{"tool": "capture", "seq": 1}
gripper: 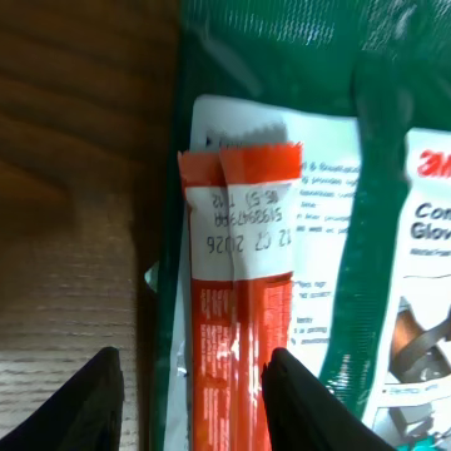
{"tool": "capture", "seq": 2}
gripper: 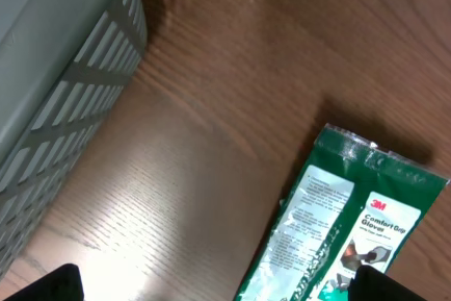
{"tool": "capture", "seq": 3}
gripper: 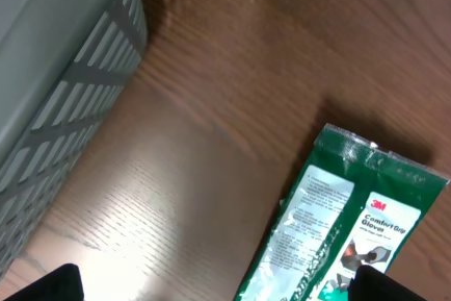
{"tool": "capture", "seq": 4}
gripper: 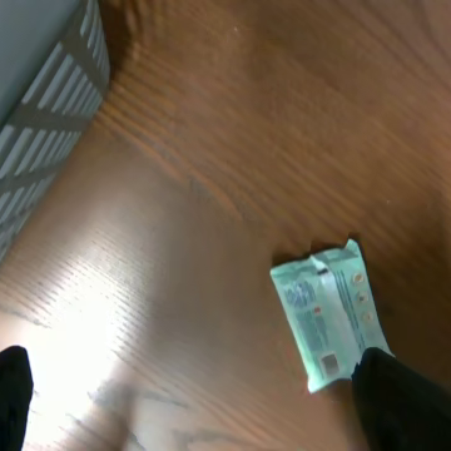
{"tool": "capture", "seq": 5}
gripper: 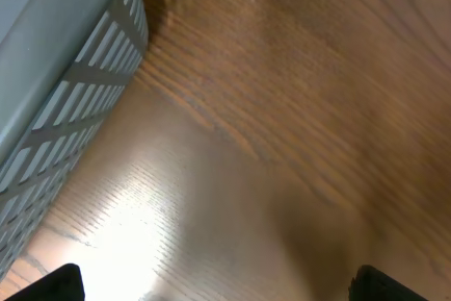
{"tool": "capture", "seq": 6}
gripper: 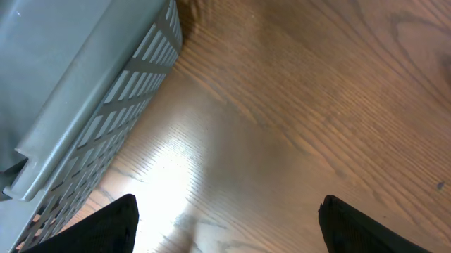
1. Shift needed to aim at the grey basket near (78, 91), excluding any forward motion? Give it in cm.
Left: 7.1 centimetres and up: 3.9 centimetres.
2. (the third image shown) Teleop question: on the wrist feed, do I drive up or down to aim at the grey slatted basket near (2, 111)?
Up.
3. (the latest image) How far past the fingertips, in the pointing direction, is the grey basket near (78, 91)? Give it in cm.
3.5 centimetres.
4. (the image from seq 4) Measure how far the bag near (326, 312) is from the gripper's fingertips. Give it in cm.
30.5 centimetres.
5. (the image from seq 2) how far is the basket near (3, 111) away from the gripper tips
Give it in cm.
11.0 centimetres.
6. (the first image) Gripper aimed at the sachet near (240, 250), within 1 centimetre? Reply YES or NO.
NO.
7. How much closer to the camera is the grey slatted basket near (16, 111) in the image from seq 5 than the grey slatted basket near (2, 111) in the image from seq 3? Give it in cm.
2.7 centimetres.
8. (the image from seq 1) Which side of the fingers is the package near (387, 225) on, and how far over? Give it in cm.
Right: 5.9 centimetres.
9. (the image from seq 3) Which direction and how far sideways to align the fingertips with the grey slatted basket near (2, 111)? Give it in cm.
Left: 8.6 centimetres.
